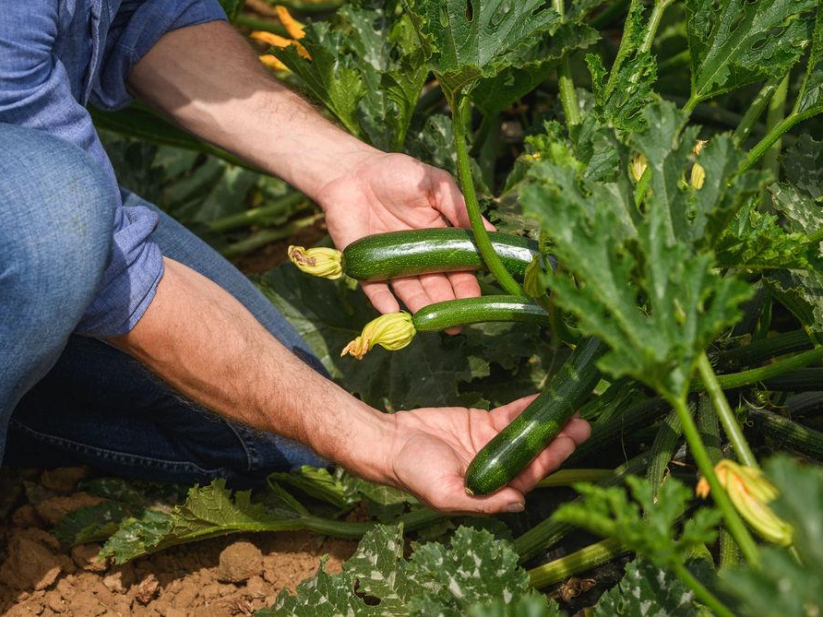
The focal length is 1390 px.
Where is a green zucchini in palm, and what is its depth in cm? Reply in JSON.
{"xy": [413, 255], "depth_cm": 133.0}
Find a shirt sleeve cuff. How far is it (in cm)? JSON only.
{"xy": [125, 276], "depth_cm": 121.5}
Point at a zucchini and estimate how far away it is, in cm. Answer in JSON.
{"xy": [441, 319], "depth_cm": 130.2}
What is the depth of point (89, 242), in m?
1.153
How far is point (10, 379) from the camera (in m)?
1.179
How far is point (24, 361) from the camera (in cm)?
117.1
